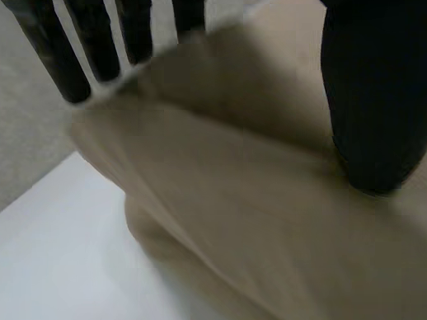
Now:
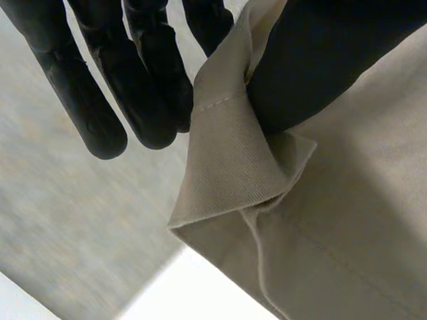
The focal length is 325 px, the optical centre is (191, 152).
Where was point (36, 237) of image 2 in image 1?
out of view
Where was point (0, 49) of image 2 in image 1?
out of view
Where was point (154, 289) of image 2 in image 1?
out of view
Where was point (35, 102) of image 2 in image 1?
out of view
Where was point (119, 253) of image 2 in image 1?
out of view
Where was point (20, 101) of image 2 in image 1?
out of view
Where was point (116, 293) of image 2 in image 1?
out of view
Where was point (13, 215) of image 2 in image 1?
out of view
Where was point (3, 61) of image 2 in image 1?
out of view
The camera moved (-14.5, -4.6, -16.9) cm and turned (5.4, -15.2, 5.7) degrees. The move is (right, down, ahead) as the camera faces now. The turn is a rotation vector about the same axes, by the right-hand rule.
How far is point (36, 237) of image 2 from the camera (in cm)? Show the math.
In image 1: out of view, so can't triangulate
Depth by eye ≈ 71.2 cm
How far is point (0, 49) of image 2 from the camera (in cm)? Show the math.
In image 1: out of view, so can't triangulate
Depth by eye ≈ 67.4 cm
